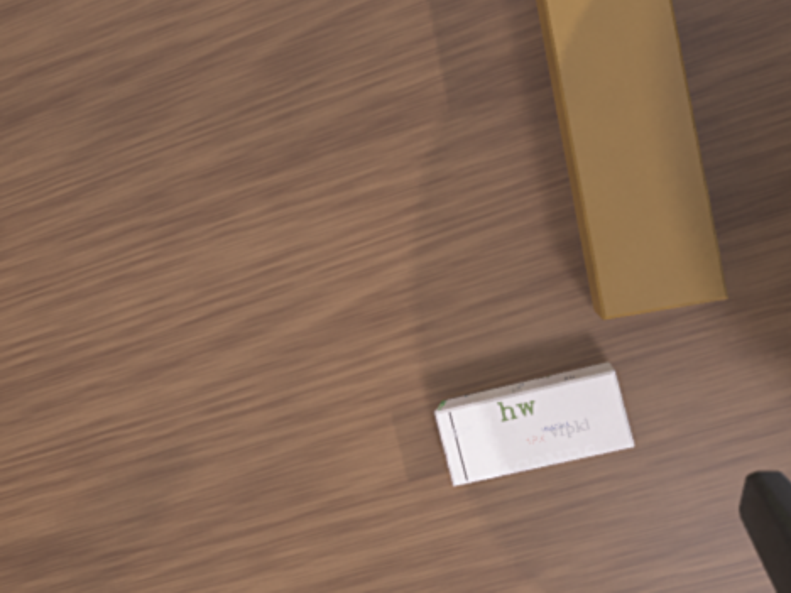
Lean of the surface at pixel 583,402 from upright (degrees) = 90°
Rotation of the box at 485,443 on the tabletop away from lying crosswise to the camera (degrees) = 15°
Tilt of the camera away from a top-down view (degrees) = 11°
